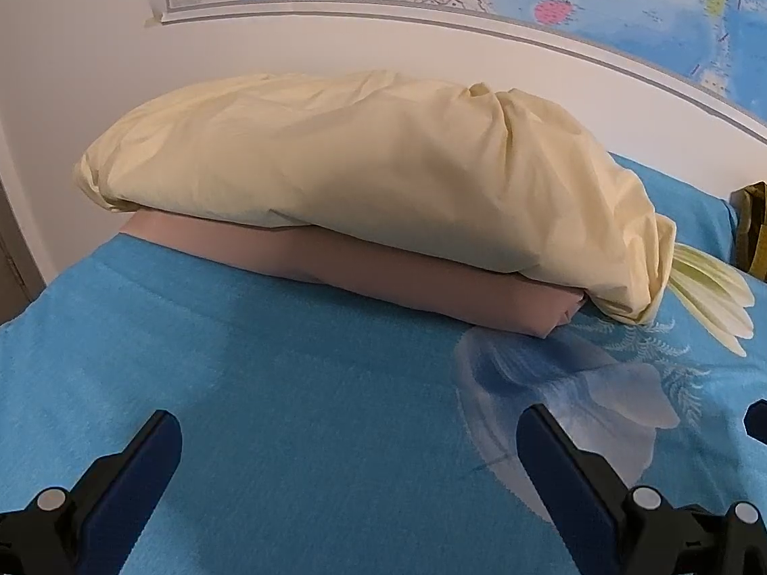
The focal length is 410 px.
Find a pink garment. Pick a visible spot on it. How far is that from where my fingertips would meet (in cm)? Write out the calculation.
Where the fingertips would meet: at (348, 398), depth ≈ 13.1 cm
Pink garment: at (379, 269), depth ≈ 24.2 cm
Ahead = object depth − fingertip depth = 24.2 − 13.1 = 11.1 cm
Right of the fingertips ≈ 1.8 cm
Down from the fingertips ≈ -4.8 cm
Straight-line distance = √(ahead² + right² + down²) = √(11.1² + 1.8² + (-4.8)²) = 12.2 cm
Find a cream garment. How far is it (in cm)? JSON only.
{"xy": [379, 161], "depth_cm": 23.6}
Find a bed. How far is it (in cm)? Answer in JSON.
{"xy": [279, 506], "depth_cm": 15.9}
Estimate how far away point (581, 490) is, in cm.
6.8
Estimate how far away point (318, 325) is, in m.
0.235
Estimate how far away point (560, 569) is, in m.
0.129
